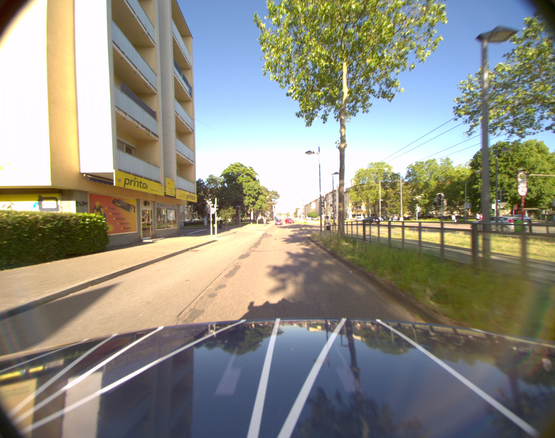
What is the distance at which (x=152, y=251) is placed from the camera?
9.72 meters

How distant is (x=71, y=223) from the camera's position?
25.0ft

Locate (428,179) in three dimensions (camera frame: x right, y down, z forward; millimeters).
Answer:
(43326, -12106, 56167)

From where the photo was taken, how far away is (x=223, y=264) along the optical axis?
293 inches

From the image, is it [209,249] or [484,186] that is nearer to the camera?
[484,186]

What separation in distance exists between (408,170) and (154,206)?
72539 mm

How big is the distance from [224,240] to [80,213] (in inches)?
341

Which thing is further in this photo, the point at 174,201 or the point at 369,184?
the point at 369,184

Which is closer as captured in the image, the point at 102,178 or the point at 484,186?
the point at 484,186

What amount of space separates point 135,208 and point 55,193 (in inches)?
163

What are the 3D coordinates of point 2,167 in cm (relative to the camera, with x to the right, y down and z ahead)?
(-1071, -206, 755)

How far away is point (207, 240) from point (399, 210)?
182 ft

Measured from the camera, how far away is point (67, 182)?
27.4 feet

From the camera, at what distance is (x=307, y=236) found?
1711cm

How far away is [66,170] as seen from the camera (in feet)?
27.3

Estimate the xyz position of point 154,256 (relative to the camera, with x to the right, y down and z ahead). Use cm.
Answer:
(-553, 155, 867)

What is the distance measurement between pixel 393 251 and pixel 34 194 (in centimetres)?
1449

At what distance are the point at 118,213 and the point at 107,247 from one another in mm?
3078

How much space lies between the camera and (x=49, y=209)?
8784 millimetres

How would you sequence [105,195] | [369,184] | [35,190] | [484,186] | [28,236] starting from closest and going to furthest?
[484,186]
[28,236]
[35,190]
[105,195]
[369,184]

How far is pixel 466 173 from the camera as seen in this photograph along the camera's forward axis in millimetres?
56205

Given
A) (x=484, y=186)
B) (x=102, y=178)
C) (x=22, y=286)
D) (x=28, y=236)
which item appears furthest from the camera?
(x=102, y=178)

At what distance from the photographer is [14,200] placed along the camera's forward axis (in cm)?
875
